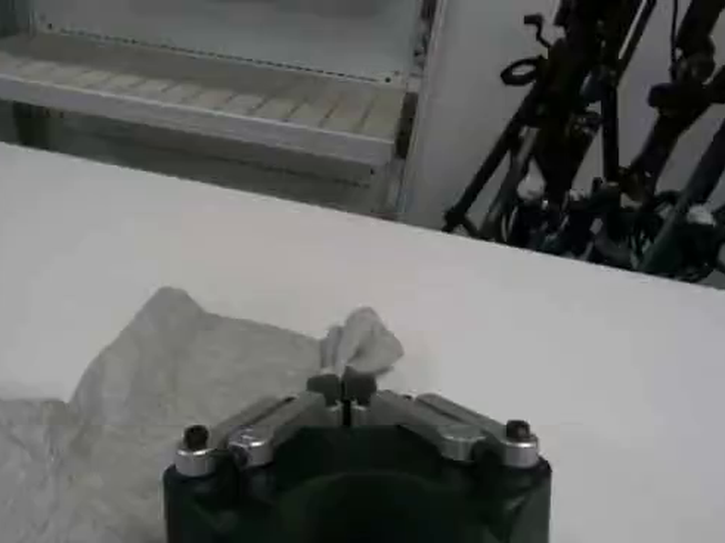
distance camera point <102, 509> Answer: 6.3 inches
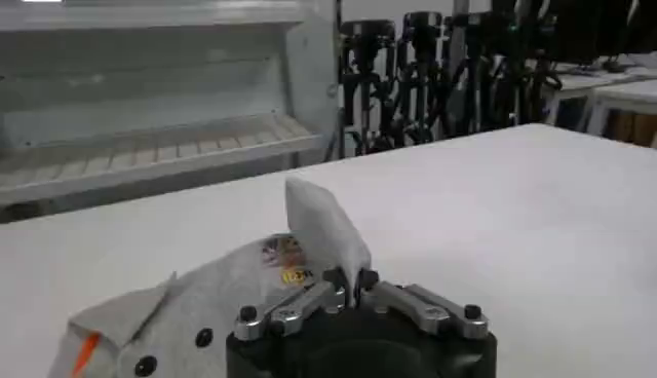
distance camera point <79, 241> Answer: 17.6 inches
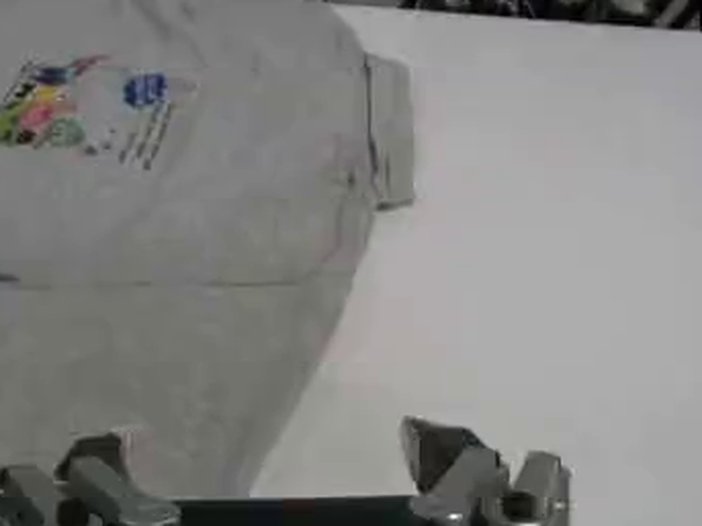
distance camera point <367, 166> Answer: 18.4 inches
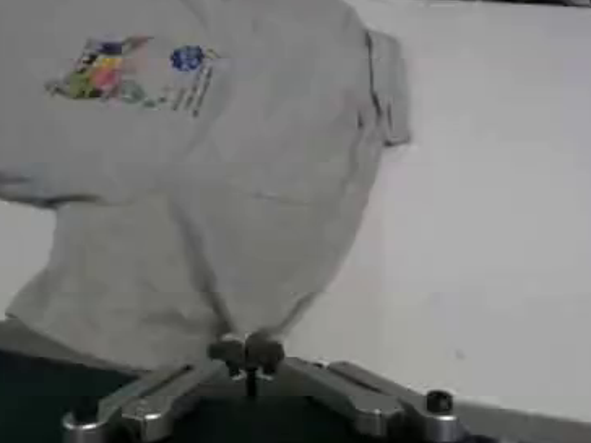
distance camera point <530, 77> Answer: 21.2 inches
